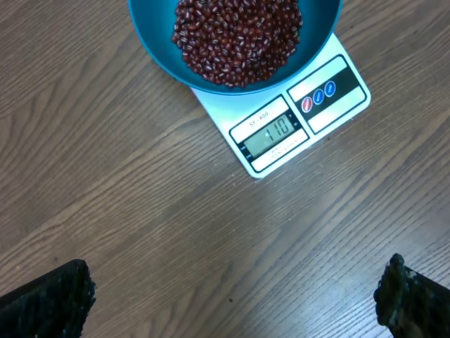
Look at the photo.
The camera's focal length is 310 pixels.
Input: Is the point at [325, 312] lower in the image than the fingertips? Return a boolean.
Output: True
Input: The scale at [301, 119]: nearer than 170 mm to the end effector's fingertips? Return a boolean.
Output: False
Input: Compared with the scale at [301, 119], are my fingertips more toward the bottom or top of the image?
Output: Bottom
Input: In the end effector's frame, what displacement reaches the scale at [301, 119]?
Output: Right: 64 mm / down: 22 mm / forward: 241 mm
